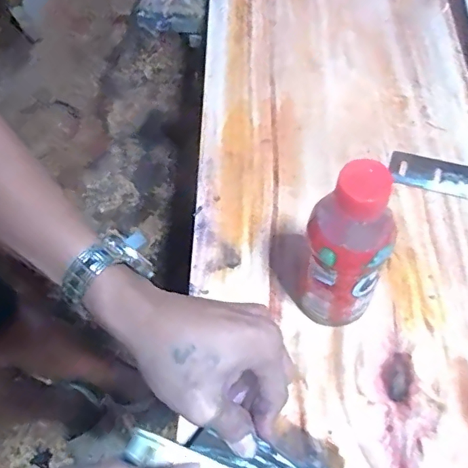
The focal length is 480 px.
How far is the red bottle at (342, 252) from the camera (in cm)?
33.5
